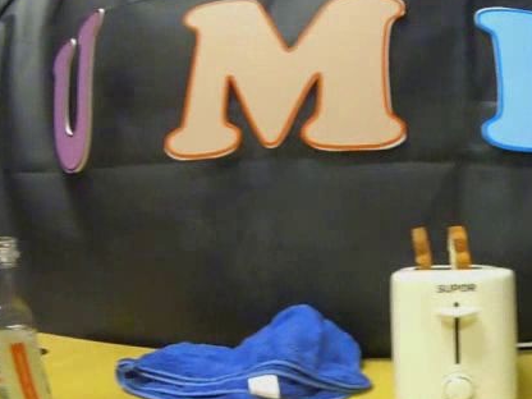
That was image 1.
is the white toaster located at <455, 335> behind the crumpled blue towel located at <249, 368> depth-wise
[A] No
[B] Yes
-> A
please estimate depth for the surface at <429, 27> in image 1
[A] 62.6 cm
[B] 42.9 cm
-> A
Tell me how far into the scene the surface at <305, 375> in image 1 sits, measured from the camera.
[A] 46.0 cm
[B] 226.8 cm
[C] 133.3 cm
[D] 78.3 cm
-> A
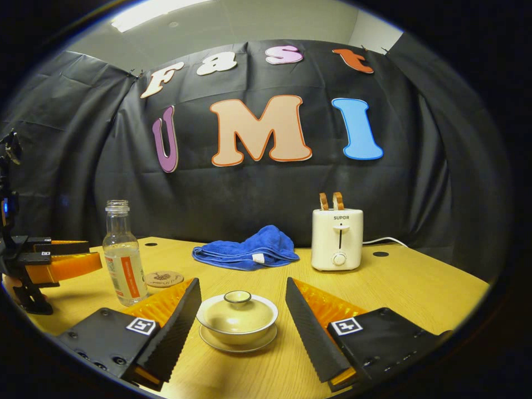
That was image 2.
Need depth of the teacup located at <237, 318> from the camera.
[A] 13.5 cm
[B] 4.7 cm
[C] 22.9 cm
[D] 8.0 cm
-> A
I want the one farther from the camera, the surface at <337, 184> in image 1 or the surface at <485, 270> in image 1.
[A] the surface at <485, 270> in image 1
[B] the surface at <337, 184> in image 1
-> B
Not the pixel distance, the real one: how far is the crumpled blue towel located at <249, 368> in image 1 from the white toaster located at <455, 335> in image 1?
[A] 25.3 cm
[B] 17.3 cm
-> A
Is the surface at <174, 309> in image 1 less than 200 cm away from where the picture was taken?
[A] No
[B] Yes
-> B
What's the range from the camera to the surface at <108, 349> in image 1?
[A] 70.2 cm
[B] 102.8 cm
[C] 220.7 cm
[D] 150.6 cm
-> A
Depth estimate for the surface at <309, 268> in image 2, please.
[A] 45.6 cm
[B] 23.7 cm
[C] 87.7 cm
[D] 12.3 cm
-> A
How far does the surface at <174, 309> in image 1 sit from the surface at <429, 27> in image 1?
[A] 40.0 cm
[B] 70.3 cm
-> B
